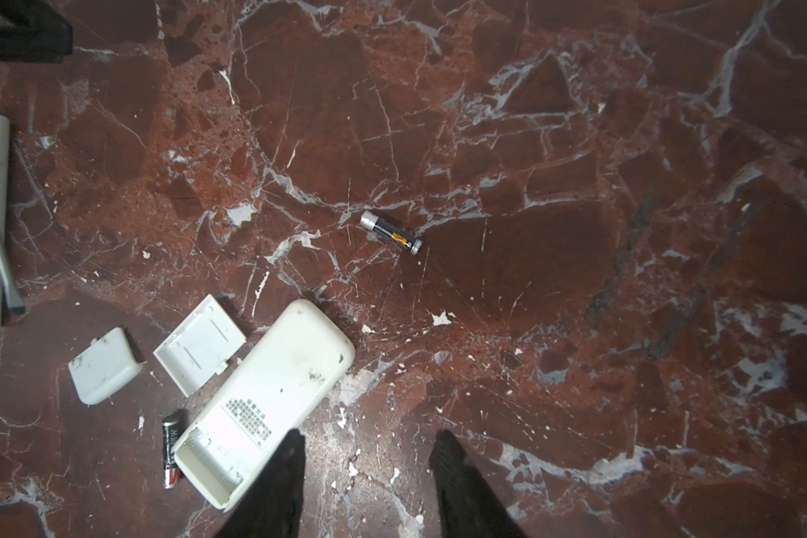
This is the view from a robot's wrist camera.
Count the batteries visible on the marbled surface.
Two batteries.

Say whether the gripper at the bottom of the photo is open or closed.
The gripper is open.

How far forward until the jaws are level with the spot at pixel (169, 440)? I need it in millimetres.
79 mm

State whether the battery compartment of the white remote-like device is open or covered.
The battery compartment is open.

